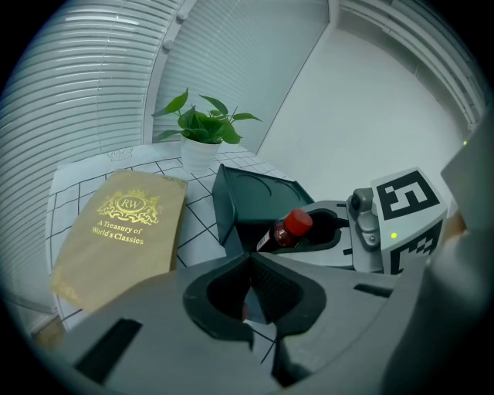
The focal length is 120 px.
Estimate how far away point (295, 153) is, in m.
1.007
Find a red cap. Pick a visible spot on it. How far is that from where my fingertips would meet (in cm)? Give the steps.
Where the fingertips would meet: pixel (255, 250), depth ≈ 11.0 cm
Red cap: pixel (297, 222), depth ≈ 12.7 cm
Forward = object depth − fingertip depth = 12.7 − 11.0 = 1.7 cm
Right of the fingertips ≈ 5.0 cm
Down from the fingertips ≈ -2.4 cm
Distance = √(forward² + right² + down²) = √(1.7² + 5.0² + (-2.4)²) = 5.8 cm
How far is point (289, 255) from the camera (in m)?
0.123
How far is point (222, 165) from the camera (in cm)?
23.1
